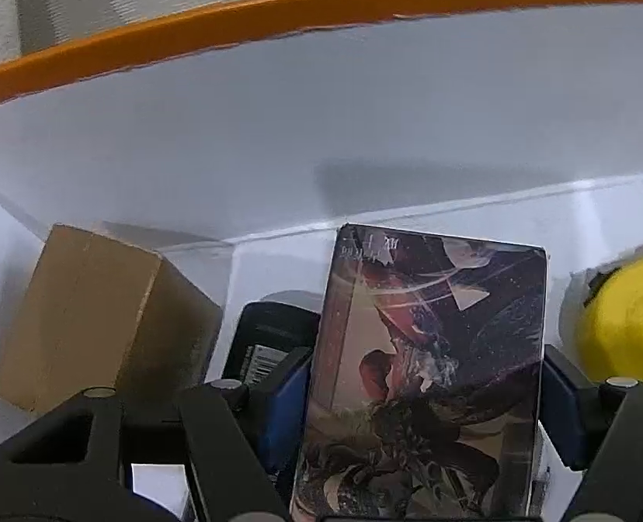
closer one? pixel [231, 122] / pixel [294, 167]
1) pixel [294, 167]
2) pixel [231, 122]

2

How far off is pixel [32, 226] from whoever took this picture?
1) 36.3 cm
2) 18.5 cm

2

Which one's further back, pixel [19, 474] or pixel [250, 93]?
1) pixel [19, 474]
2) pixel [250, 93]

2

Figure out the depth difference between pixel [334, 143] and the closer pixel [272, 101]

2.3 cm

In the actual world, pixel [19, 474] is how far from pixel [250, 93]?
1) 10.7 cm
2) 16.2 cm

1

